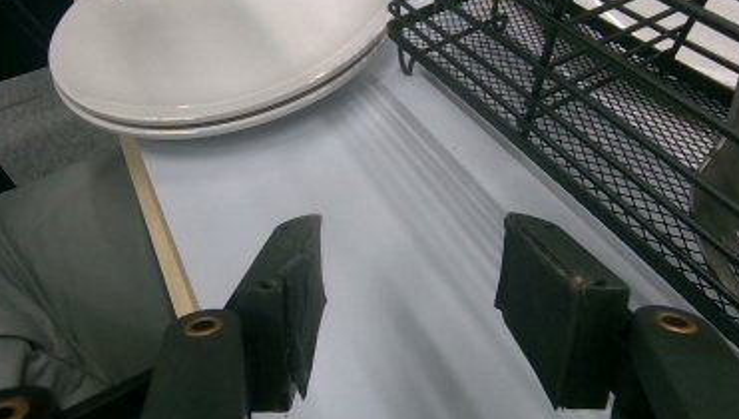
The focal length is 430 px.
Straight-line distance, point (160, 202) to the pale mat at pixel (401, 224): 11.2 cm.
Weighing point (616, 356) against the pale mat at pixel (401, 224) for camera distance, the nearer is point (616, 356).
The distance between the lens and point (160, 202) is 20.0 cm.
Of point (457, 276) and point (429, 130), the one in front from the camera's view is point (457, 276).
